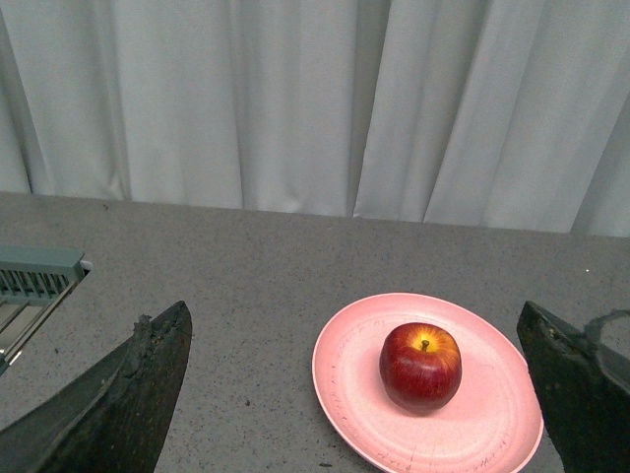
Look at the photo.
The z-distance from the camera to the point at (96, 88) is 62.9 cm.
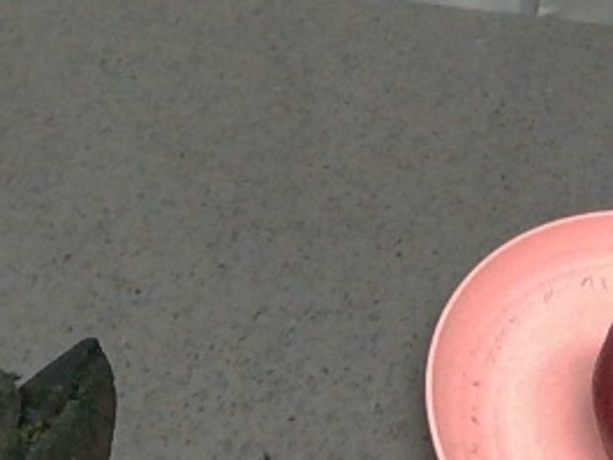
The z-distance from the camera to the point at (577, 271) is 44.8 cm.
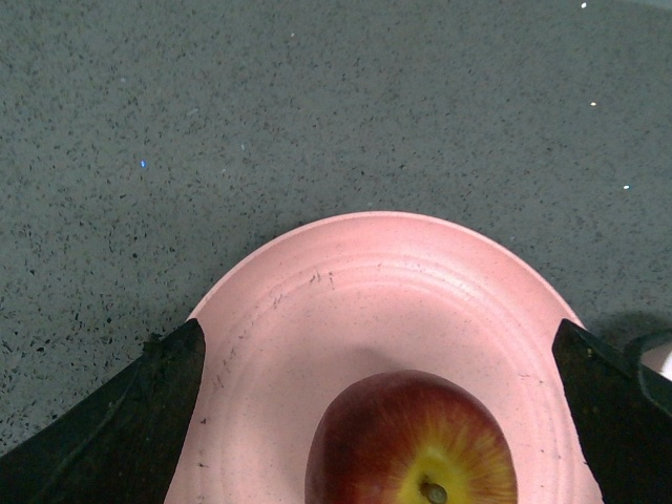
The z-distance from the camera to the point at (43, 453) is 6.1 cm.
